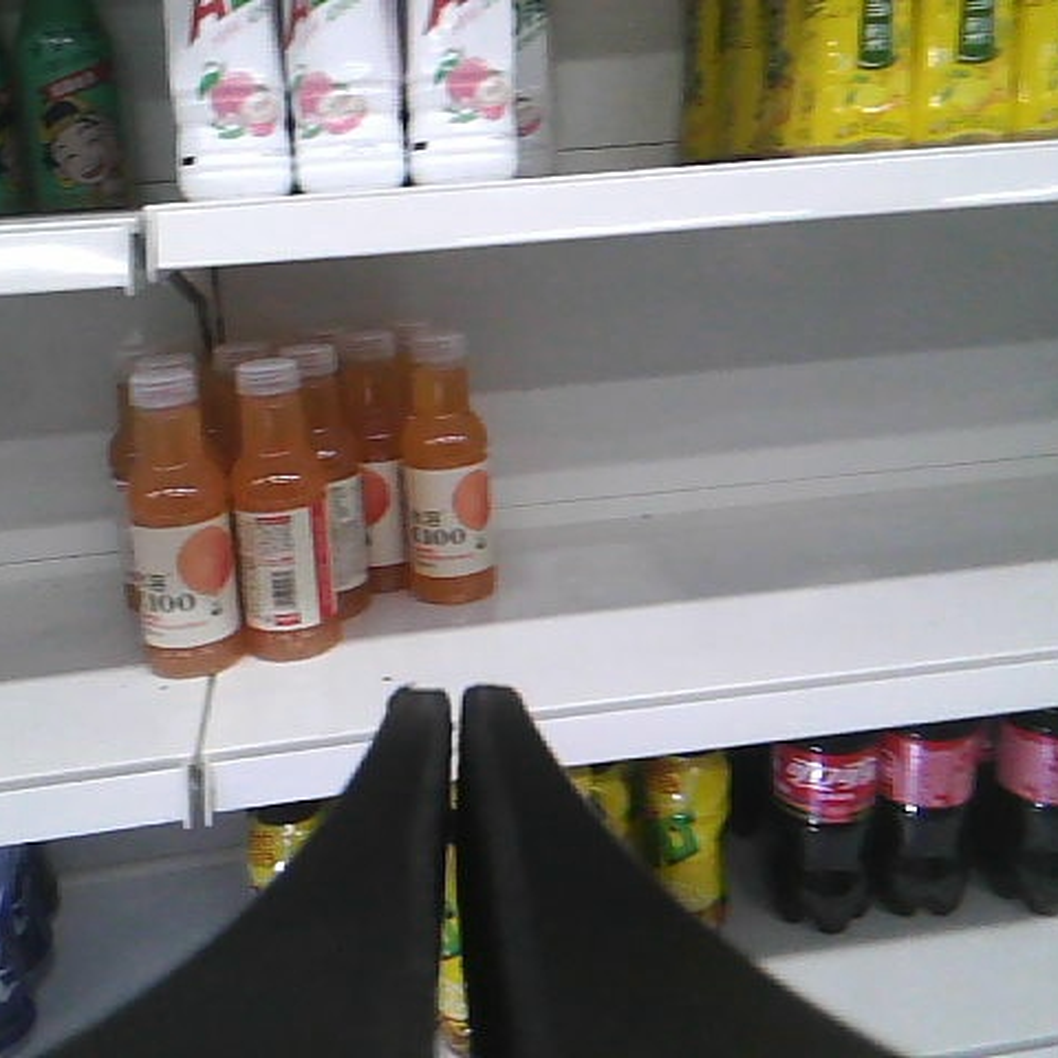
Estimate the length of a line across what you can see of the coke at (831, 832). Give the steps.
Physical span ~ 6.6 cm
Edges: (775, 831), (865, 833)
Apparent span = sqrt((865 - 775)**2 + (833 - 831)**2) = 90 px
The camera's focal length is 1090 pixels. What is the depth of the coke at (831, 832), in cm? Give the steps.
Distance from the camera = focal length * physical span / apparent span = 1090 * 6.6 / 90 = 79.9 cm
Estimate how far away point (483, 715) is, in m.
0.108
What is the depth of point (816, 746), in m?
0.823
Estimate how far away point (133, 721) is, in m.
0.660
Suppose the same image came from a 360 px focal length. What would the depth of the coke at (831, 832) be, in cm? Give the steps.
Distance from the camera = focal length * physical span / apparent span = 360 * 6.6 / 90 = 26.4 cm
